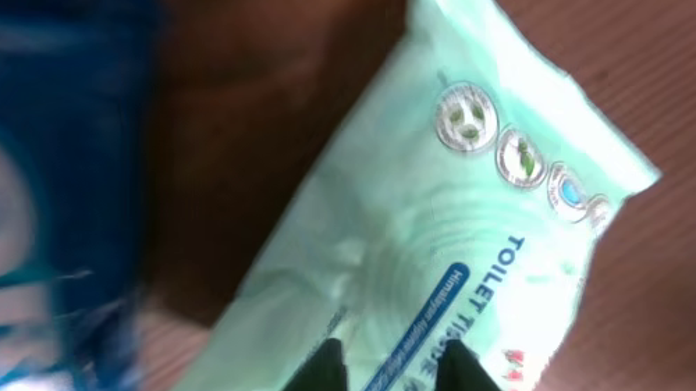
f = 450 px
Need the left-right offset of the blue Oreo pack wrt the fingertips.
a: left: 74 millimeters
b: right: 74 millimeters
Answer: a: left: 74 millimeters
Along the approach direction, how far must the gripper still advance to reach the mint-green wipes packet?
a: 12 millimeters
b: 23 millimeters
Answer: b: 23 millimeters
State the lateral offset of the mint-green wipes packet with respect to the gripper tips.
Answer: Right: 19 millimeters
